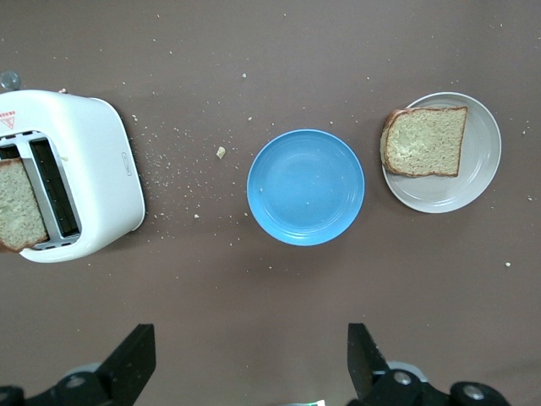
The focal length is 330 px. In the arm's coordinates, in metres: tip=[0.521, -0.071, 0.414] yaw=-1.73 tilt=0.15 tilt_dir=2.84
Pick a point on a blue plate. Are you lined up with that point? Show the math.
Blue plate: pixel (305, 189)
Going straight down, the gripper lands at: (272, 186)
Gap right in the image ≈ 0.057 m
Gap up in the image ≈ -0.008 m
Image right, in the arm's axes = (cos(yaw), sin(yaw)) = (cos(-1.73), sin(-1.73)) = (-0.159, -0.987)
Image up, in the arm's axes = (-sin(yaw), cos(yaw)) = (0.987, -0.159)
Move = gap right × image right + gap up × image up = 0.057 × (-0.159, -0.987) + (-0.008) × (0.987, -0.159) = (-0.017, -0.055) m
Goal = tip + move = (0.521, -0.071) + (-0.017, -0.055) = (0.504, -0.126) m
Length of the move = √((-0.017)² + (-0.055)²) = 0.058 m
Lined up (within 0.02 m)? 0.058 ≥ 0.02, so no
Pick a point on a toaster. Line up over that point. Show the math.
Toaster: pixel (68, 139)
Going straight down, the gripper lands at: (272, 186)
Gap right in the image ≈ -0.247 m
Gap up in the image ≈ 0.090 m
Image right, in the arm's axes = (cos(yaw), sin(yaw)) = (cos(-1.73), sin(-1.73)) = (-0.159, -0.987)
Image up, in the arm's axes = (-sin(yaw), cos(yaw)) = (0.987, -0.159)
Move = gap right × image right + gap up × image up = -0.247 × (-0.159, -0.987) + 0.090 × (0.987, -0.159) = (0.128, 0.229) m
Goal = tip + move = (0.521, -0.071) + (0.128, 0.229) = (0.649, 0.158) m
Length of the move = √(0.128² + 0.229²) = 0.262 m
Lined up to begin with (within 0.02 m)? 0.262 ≥ 0.02, so no
